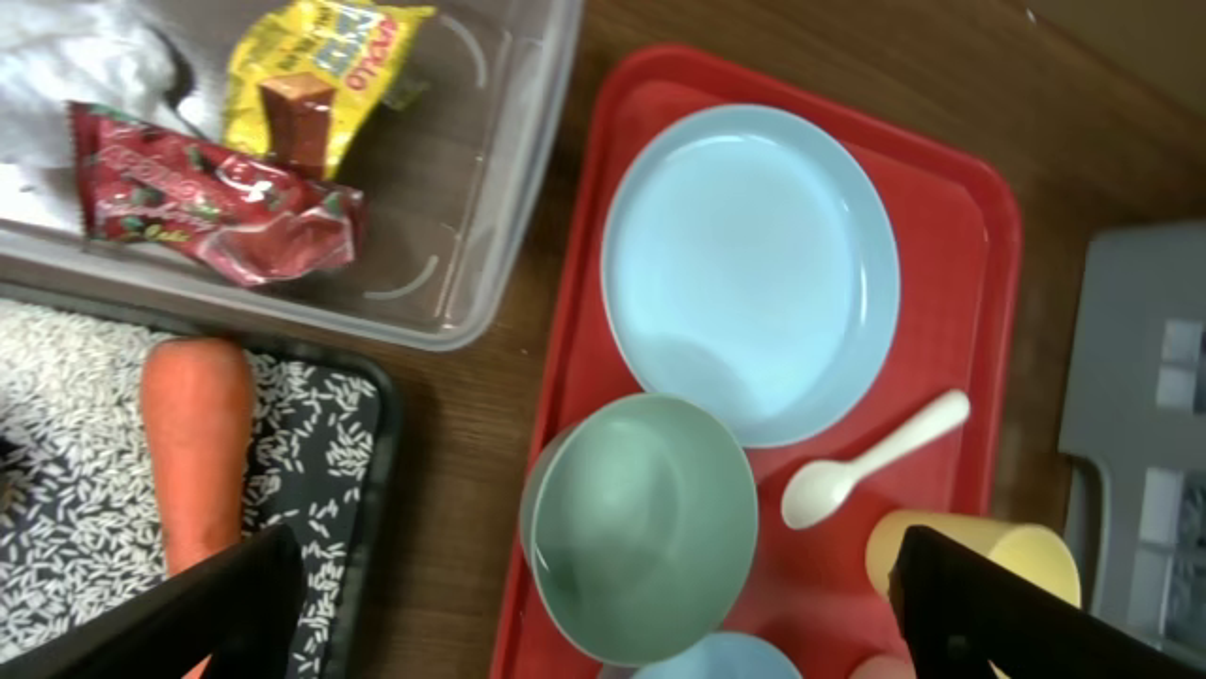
The light blue plate at (752, 266) sits, compared with the black tray at (360, 549), to the right in the photo.
Sliding the red tray at (568, 340) over to the black tray at (360, 549) would move it in the image in this vertical direction: down.
Since the yellow wrapper at (330, 48) won't move, the red tray at (568, 340) must go to the left in the image to meet it.
With the red wrapper at (191, 189) as the reference, the red tray at (568, 340) lies to the right in the picture.
Relative to the red wrapper at (191, 189), the pale green bowl at (641, 525) is on the right in the image.
